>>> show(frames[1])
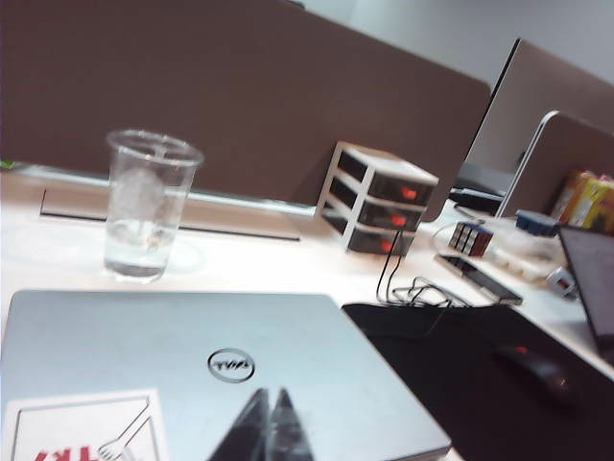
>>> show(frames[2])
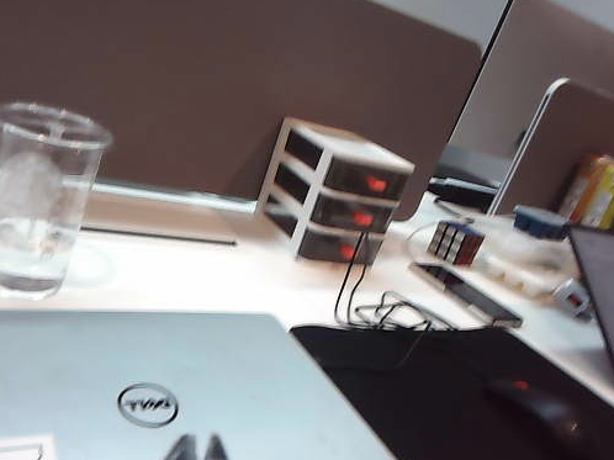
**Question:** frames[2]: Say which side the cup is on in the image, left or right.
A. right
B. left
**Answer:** B

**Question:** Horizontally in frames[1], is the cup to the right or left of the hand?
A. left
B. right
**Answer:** A

